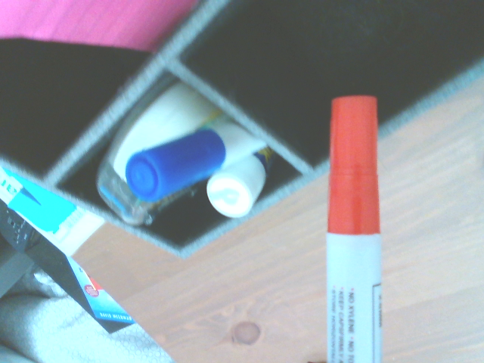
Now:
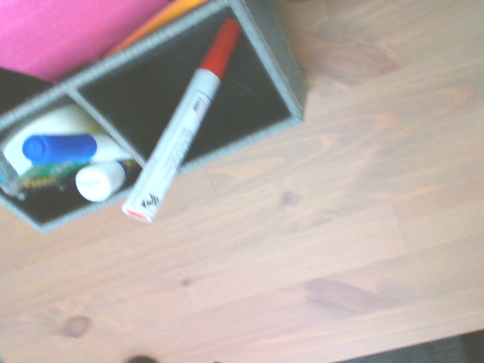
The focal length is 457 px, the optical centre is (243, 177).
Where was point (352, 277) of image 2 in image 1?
out of view
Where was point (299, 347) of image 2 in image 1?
out of view
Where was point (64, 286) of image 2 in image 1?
[222, 293]
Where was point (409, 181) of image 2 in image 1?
out of view
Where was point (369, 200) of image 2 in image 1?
out of view
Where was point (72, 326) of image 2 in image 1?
[239, 331]
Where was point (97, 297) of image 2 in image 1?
[260, 301]
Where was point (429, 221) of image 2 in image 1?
out of view
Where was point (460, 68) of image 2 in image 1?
out of view
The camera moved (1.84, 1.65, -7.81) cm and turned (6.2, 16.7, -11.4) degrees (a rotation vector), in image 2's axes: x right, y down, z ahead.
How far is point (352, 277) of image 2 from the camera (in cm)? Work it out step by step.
In image 1: out of view, so can't triangulate
Estimated depth ≈ 36.0 cm
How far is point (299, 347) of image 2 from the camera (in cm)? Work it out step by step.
In image 1: out of view, so can't triangulate
Estimated depth ≈ 39.5 cm
